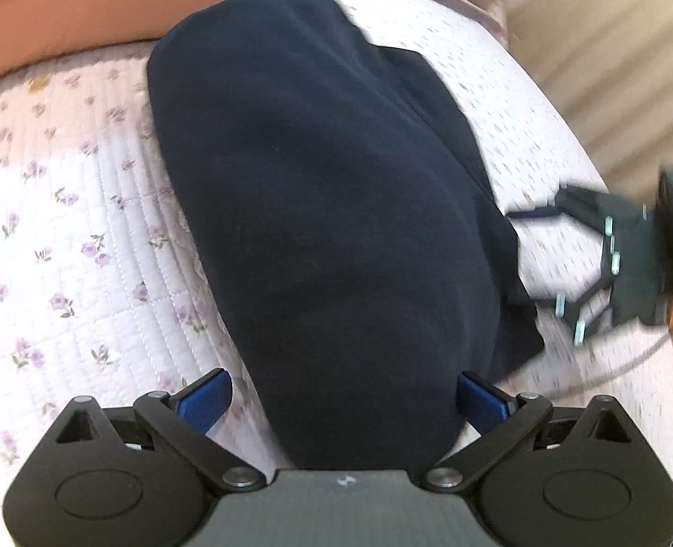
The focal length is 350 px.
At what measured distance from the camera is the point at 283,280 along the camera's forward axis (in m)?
0.131

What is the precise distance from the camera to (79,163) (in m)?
0.158

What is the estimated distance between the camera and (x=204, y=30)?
0.473 ft

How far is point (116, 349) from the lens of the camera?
0.450 ft

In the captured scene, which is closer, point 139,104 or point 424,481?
point 424,481

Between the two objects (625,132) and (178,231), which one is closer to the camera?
(178,231)

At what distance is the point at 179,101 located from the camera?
5.71 inches

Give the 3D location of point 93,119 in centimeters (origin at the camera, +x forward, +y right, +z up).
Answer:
(17.2, -16.1, 10.4)

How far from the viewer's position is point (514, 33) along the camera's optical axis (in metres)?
1.269

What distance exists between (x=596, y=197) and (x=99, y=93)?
0.374 m

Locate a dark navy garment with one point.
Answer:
(325,184)

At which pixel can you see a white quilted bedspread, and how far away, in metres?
(65, 240), 0.141 metres

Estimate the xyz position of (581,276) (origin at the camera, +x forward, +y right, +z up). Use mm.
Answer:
(406, 346, 1)

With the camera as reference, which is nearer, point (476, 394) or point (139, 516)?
point (139, 516)

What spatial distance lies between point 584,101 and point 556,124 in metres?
0.714

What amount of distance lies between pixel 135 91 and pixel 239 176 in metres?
0.150

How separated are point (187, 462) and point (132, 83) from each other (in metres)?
0.255

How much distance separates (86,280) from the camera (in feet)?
0.462

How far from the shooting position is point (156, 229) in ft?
0.554
